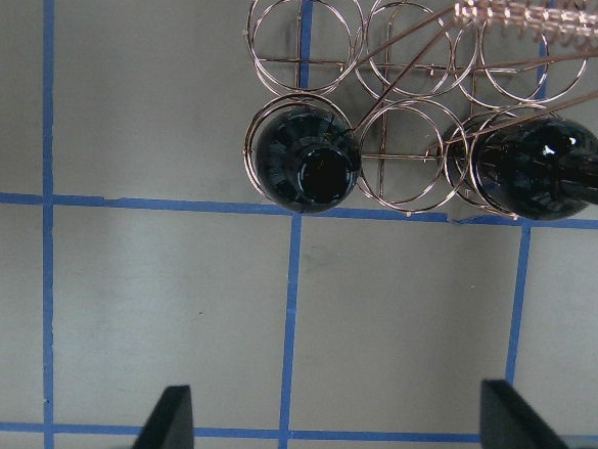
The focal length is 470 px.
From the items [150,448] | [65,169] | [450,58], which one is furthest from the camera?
[65,169]

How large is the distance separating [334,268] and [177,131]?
0.680ft

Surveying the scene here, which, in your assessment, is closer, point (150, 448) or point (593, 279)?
point (150, 448)

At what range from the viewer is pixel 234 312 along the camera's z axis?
0.486 metres

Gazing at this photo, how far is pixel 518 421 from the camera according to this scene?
120mm

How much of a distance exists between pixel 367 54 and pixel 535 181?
205mm

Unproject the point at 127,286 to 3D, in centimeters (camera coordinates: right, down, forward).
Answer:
(-17.3, 6.3, 47.8)

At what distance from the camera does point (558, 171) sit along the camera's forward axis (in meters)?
0.293

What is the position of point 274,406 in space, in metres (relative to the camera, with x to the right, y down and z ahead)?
(-0.026, 0.192, 0.501)

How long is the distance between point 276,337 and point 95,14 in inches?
14.15

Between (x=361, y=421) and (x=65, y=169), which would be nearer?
(x=65, y=169)

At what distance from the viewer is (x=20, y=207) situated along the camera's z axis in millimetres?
463

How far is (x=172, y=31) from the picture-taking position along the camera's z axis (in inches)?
17.53

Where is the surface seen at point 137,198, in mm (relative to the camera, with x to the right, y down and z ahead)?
(-159, -25, 466)

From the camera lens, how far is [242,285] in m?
0.482

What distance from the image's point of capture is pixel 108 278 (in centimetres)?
47.6

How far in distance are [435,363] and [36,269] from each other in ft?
1.378

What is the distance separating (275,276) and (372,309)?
0.349 ft

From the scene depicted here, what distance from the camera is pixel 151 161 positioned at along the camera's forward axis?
46.2cm

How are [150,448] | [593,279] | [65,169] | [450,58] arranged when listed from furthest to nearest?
1. [593,279]
2. [65,169]
3. [450,58]
4. [150,448]

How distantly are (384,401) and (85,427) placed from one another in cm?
31.5

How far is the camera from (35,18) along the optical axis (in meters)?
0.439
